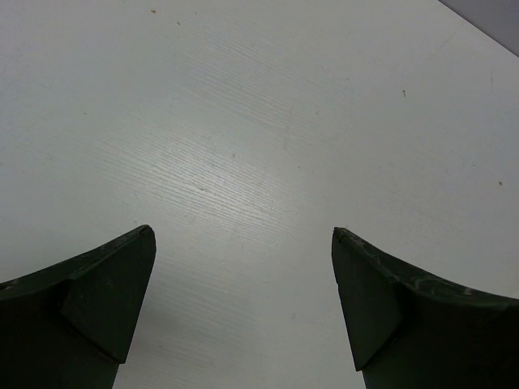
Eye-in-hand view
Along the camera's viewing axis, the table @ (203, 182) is 34 cm out.
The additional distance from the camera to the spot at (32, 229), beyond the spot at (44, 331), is 22 cm.
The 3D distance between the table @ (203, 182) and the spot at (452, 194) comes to 34 cm.
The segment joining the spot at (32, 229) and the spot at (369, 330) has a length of 31 cm.
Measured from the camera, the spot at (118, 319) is 11 cm away.
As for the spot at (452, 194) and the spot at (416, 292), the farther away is the spot at (452, 194).
